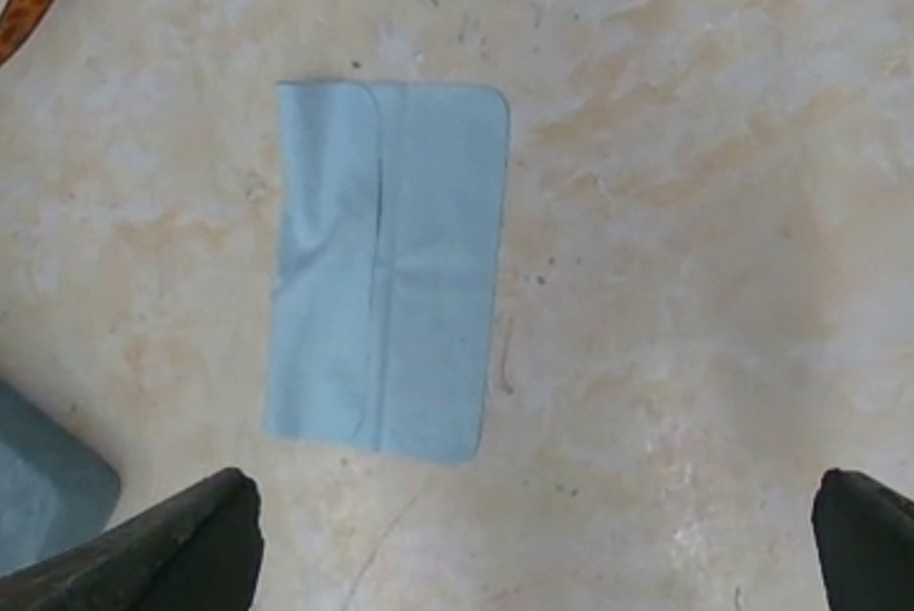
The actual length of the light blue cloth is close to 13.7 centimeters.
The z-distance from the camera to the light blue cloth is 36.5 centimeters.
